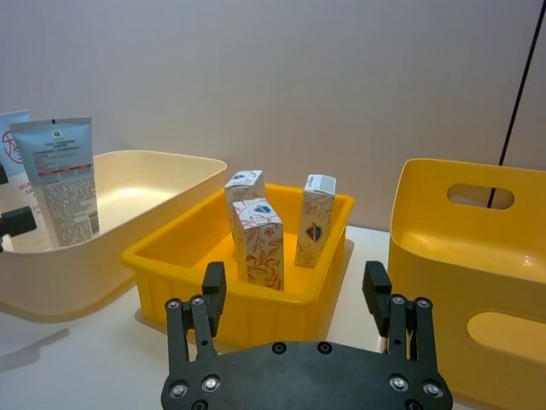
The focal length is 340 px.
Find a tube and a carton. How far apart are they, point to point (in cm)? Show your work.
Tube: at (55, 149), depth ≈ 34.9 cm
Carton: at (319, 191), depth ≈ 37.2 cm
Offset in the image plane ≈ 28.3 cm
Depth offset = 37.2 − 34.9 = 2.3 cm
Distance = √(offset in the image plane² + depth offset²) = √(28.3² + 2.3²) = 28.4 cm
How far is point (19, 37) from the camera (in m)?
0.646
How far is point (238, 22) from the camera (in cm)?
48.6
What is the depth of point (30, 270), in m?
0.292
